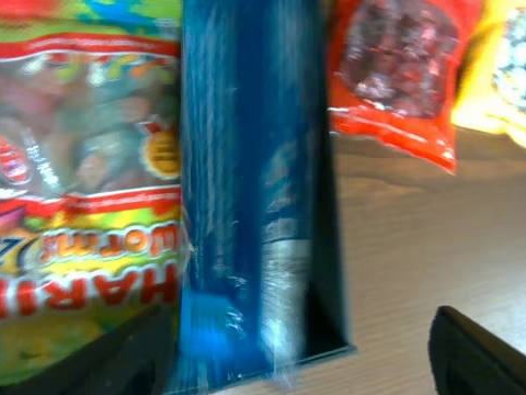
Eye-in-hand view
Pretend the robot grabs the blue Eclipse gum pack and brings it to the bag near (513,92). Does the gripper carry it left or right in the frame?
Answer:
right
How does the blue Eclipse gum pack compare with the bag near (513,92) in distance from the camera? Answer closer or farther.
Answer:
closer
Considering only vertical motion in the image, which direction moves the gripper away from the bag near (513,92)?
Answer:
down
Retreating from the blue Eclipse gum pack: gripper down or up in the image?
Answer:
down
